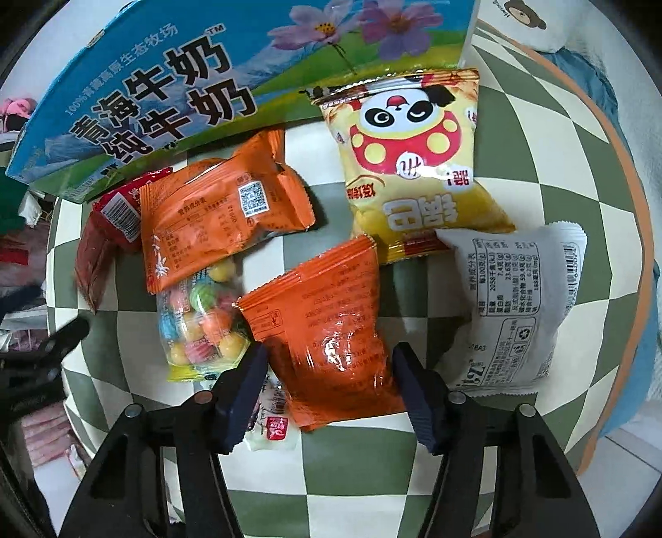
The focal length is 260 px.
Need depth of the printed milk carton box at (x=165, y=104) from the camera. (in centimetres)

approx. 9.2 cm

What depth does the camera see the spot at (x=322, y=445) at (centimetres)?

approx. 13.2 cm

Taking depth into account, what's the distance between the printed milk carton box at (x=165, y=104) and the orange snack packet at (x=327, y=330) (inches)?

approx. 5.8 in

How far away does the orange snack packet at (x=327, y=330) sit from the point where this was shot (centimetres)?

approx. 10.7 cm

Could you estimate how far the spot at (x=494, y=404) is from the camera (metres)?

approx. 0.113 m

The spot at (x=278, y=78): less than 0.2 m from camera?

yes

